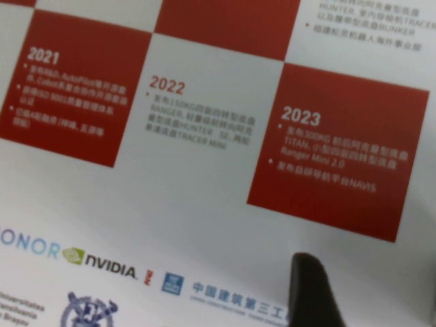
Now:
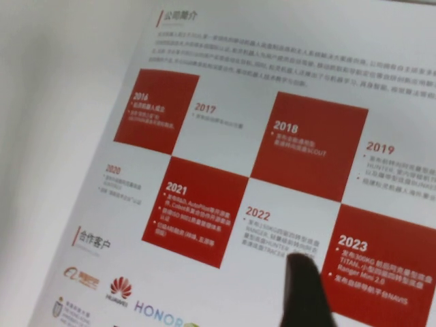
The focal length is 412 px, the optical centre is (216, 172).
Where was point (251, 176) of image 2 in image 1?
[156, 30]
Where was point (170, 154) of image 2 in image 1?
[33, 6]
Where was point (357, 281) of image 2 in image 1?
[307, 166]
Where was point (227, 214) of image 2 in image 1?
[122, 88]
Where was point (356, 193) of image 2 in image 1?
[305, 47]
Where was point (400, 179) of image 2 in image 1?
[364, 23]
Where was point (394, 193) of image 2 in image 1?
[356, 42]
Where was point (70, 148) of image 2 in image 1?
out of view
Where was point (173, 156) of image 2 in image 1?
[37, 9]
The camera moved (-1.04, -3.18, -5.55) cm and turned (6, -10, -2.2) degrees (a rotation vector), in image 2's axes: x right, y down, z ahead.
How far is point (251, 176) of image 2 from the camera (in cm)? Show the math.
Same point in image 1: (156, 30)
Lens distortion: small
Without the rotation = (156, 30) rotated by (-6, 10, 2.2) degrees = (234, 77)
Shift in y = 77 - 176 = -99 px
Pixels from centre = 77 - 172 = -95 px
Depth = (focal length * move down - pixels from centre * move ahead) / shift = (412 * (-3.18) - (-95) * (-5.55)) / (-99) = (-1310.16 - 527.25) / (-99) = -1837.41 / (-99) = 18.6 cm
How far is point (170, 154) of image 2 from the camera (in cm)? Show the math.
Same point in image 1: (33, 6)
Lens distortion: small
Without the rotation = (33, 6) rotated by (-6, 10, 2.2) degrees = (123, 57)
Shift in y = 57 - 154 = -97 px
Pixels from centre = 57 - 172 = -115 px
Depth = (focal length * move down - pixels from centre * move ahead) / shift = (412 * (-3.18) - (-115) * (-5.55)) / (-97) = (-1310.16 - 638.25) / (-97) = -1948.41 / (-97) = 20.1 cm
